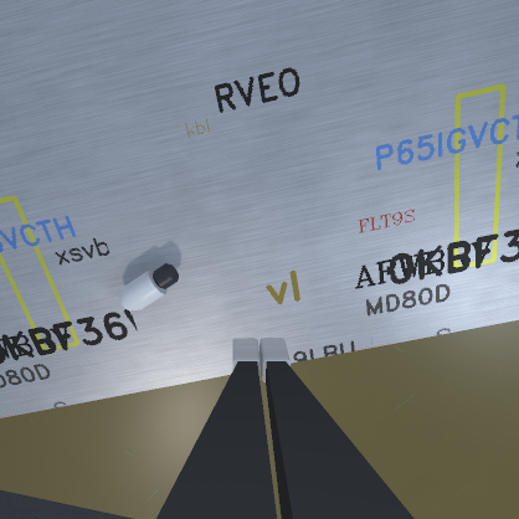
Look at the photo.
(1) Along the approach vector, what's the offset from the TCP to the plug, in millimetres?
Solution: 112 mm.
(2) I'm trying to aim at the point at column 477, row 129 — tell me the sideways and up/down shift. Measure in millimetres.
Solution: 140 mm to the right / 78 mm up.
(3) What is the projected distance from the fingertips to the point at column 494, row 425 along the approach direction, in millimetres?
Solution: 139 mm.
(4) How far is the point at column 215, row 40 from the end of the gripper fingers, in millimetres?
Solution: 178 mm.
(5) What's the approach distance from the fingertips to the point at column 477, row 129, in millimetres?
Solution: 130 mm.
